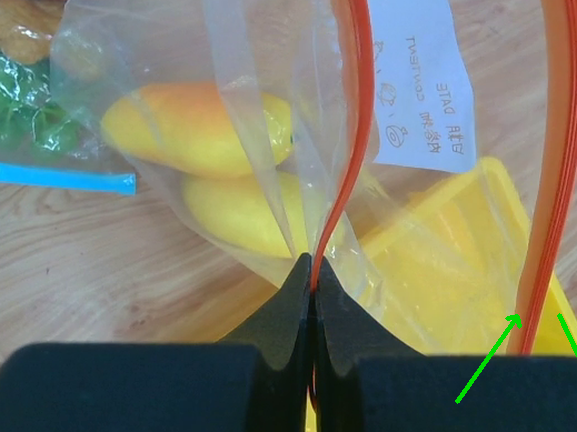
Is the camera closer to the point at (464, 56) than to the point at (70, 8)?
No
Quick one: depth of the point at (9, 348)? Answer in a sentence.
The point at (9, 348) lies at roughly 29.8cm from the camera.
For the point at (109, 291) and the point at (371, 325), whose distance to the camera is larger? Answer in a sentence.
Of the point at (109, 291) and the point at (371, 325), the camera is farther from the point at (109, 291).
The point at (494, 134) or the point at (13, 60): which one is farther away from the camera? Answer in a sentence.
Of the point at (494, 134) and the point at (13, 60), the more distant from the viewpoint is the point at (494, 134).
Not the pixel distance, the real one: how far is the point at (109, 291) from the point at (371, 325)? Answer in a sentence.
Taking depth into account, the point at (109, 291) and the point at (371, 325) are 27.2cm apart.
